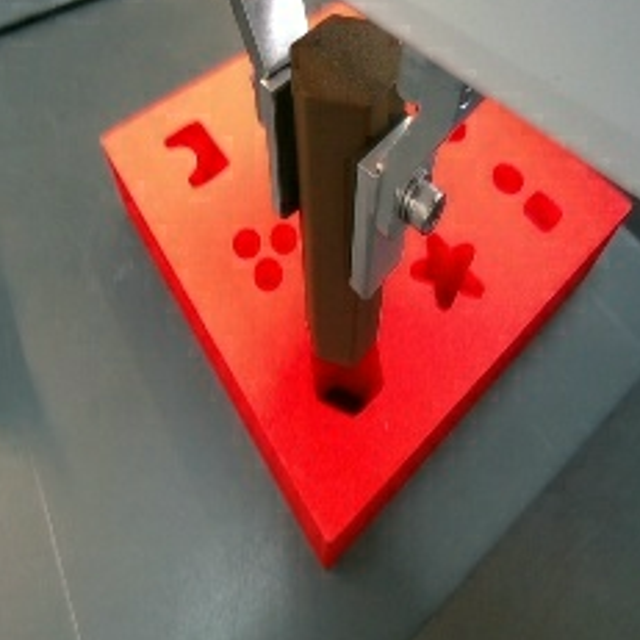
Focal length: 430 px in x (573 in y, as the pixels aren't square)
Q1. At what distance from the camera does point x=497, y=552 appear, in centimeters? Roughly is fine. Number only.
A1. 21

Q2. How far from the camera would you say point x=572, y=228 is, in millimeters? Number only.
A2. 243

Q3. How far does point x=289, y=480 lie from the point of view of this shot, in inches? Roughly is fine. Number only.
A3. 7

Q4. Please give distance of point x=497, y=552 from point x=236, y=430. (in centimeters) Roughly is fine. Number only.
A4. 14

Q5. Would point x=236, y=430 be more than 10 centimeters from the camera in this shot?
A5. yes

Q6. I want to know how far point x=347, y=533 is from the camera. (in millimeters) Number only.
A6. 190

